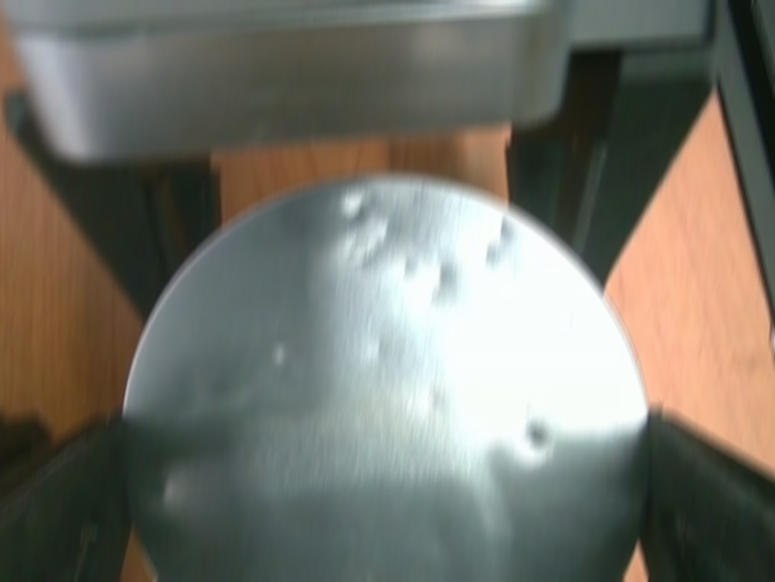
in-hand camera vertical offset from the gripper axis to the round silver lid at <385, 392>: up: 1.3cm
